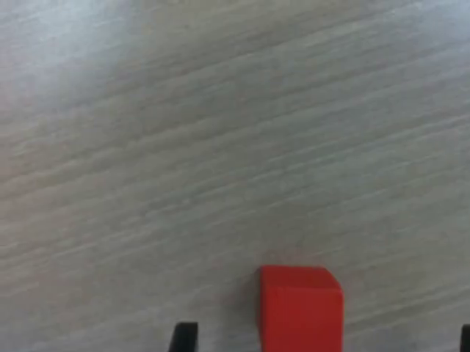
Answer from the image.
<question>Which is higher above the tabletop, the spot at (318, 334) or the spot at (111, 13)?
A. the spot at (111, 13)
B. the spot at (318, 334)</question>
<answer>B</answer>
